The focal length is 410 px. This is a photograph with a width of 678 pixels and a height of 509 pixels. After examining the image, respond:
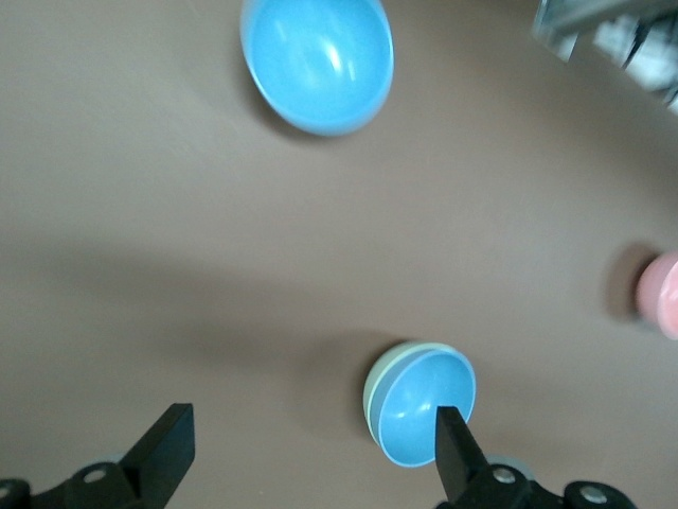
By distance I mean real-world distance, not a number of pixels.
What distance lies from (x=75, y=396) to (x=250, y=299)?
0.597 ft

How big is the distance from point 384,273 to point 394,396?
0.493 feet

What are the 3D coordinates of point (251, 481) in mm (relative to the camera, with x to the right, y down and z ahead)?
(-103, 253, 463)

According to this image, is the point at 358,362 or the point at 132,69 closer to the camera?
the point at 132,69

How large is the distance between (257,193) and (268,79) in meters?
0.107

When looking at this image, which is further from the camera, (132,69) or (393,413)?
(393,413)

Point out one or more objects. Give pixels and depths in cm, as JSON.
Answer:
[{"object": "green bowl", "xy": [371, 388], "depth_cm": 45.7}]

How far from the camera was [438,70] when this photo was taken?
45.8cm

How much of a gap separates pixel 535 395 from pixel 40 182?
66.2cm

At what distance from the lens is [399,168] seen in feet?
1.517

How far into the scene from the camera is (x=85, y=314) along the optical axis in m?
0.371

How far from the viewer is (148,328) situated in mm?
394

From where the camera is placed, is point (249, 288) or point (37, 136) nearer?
point (37, 136)

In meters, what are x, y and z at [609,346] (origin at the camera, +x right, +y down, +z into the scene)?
(0.431, 0.141, 0.657)

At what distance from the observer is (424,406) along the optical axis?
0.507m

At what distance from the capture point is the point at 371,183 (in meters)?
0.453

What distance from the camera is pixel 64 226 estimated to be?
1.158 ft

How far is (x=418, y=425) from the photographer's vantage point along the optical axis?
1.645 feet
